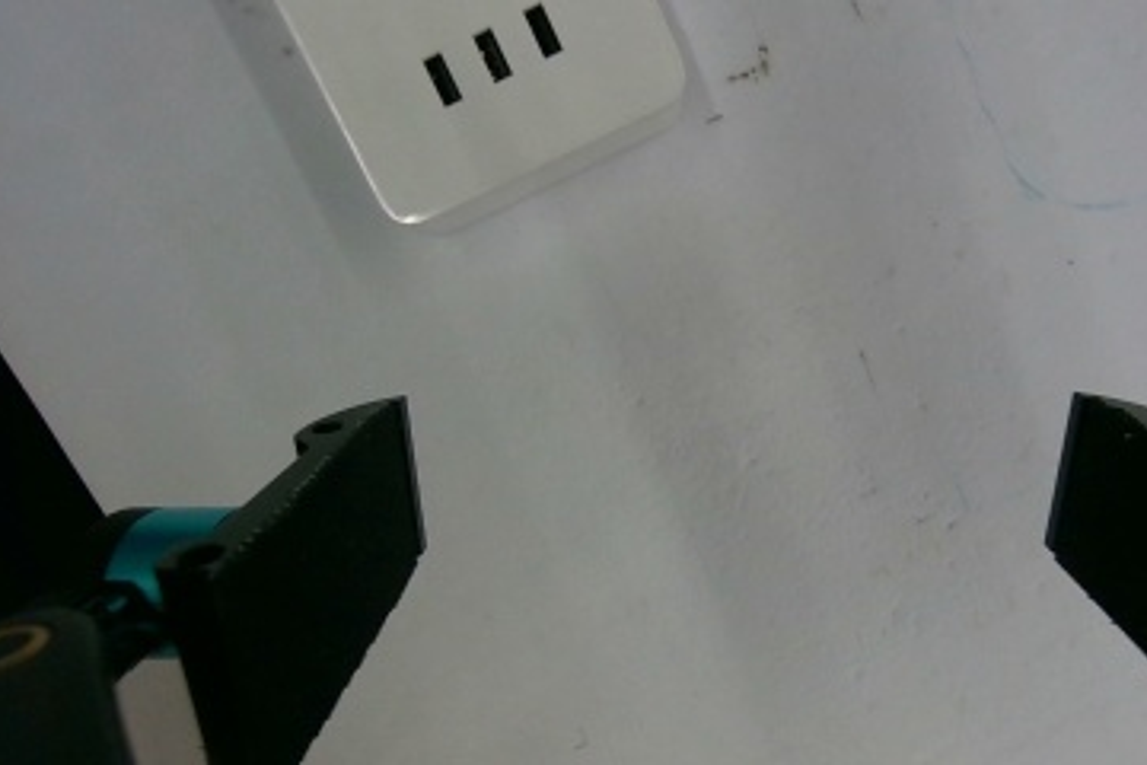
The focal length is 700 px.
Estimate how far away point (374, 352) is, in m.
0.21
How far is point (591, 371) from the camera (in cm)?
21.1
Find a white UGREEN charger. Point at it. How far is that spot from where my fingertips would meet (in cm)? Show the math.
Where the fingertips would meet: pixel (713, 422), depth ≈ 11.2 cm
White UGREEN charger: pixel (489, 94), depth ≈ 17.2 cm
Forward = object depth - fingertip depth = 17.2 - 11.2 = 6.0 cm
Right of the fingertips ≈ -5.1 cm
Down from the fingertips ≈ -7.8 cm
Straight-line distance = √(forward² + right² + down²) = √(6.0² + (-5.1)² + (-7.8)²) = 11.1 cm
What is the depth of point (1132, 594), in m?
0.08
